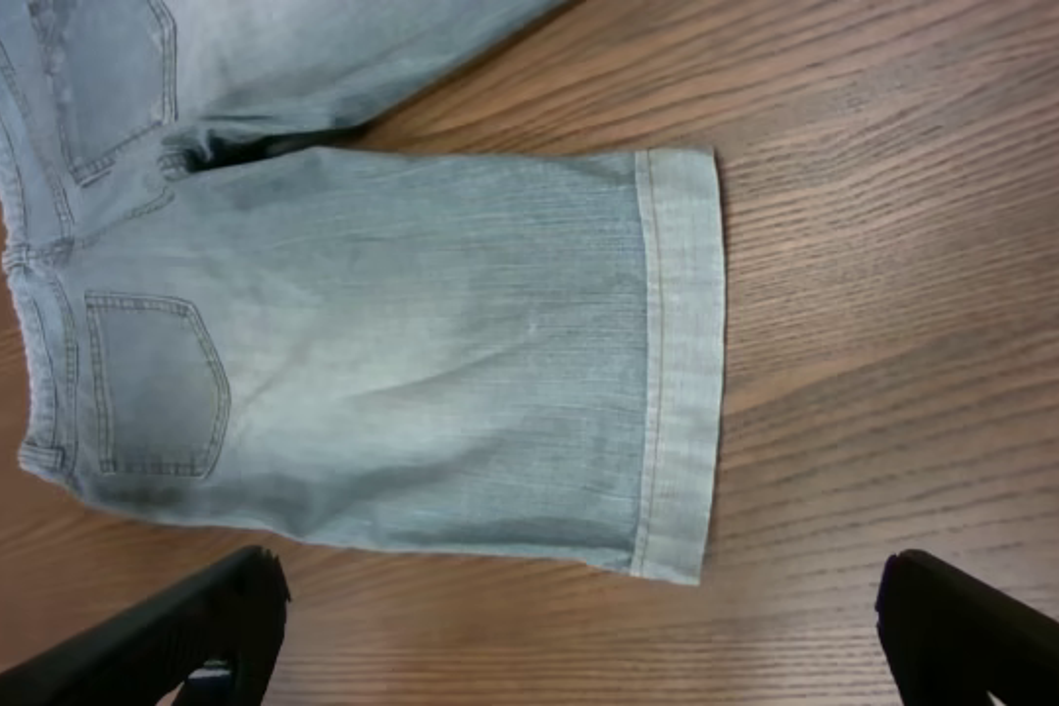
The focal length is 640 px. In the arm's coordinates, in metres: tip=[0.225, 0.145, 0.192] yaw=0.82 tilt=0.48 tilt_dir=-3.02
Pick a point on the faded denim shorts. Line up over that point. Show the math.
Faded denim shorts: at (375, 350)
Going straight down, the gripper lands at: (755, 377)
Offset right in the image ≈ -0.213 m
Offset up in the image ≈ 0.001 m
Image right, in the arm's axes = (cos(yaw), sin(yaw)) = (cos(0.82), sin(0.82)) = (0.682, 0.731)
Image up, in the arm's axes = (-sin(yaw), cos(yaw)) = (-0.731, 0.682)
Move = offset right × image right + offset up × image up = -0.213 × (0.682, 0.731) + 0.001 × (-0.731, 0.682) = (-0.146, -0.155) m
Goal = tip + move = (0.225, 0.145) + (-0.146, -0.155) = (0.079, -0.010) m
Distance to move = √((-0.146)² + (-0.155)²) = 0.213 m
Lined up to begin with (within 0.02 m)? 0.213 ≥ 0.02, so no
